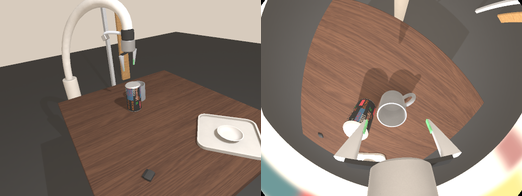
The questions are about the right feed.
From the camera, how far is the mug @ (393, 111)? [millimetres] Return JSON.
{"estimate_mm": 322}
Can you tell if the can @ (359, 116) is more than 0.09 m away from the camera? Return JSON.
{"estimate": true}
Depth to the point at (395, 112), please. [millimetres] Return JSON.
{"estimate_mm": 314}
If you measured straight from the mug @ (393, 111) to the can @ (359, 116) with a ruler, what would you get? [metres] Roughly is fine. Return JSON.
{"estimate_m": 0.13}
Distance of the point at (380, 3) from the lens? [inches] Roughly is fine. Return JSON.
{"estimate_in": 27}
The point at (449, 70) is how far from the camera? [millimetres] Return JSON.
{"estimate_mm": 263}
